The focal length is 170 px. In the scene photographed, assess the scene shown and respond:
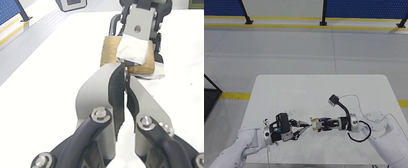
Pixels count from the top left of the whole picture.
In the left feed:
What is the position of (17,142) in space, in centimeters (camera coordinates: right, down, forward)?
(-17.9, 12.4, 38.4)

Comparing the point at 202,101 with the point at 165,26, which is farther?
the point at 165,26

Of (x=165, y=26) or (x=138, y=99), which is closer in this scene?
(x=138, y=99)

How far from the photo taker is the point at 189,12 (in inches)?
22.47

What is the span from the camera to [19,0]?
2482mm

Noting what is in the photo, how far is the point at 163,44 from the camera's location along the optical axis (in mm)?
486

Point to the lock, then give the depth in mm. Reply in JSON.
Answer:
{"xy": [109, 51], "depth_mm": 142}

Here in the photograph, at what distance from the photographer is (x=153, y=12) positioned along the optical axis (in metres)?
0.13

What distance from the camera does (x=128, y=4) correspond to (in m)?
0.15

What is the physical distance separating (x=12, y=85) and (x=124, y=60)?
1.581 feet

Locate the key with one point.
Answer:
[126,69]

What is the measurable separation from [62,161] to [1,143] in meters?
0.39

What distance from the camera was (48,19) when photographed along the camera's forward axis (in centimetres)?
251.9

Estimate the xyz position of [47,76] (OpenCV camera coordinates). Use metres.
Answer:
(-0.155, -0.021, 0.513)

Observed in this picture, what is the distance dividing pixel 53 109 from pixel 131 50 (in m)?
0.34

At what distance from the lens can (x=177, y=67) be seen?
409 millimetres

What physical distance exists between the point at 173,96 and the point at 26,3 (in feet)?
9.30

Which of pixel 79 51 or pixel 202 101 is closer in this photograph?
pixel 202 101

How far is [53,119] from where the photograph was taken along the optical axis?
1.317ft
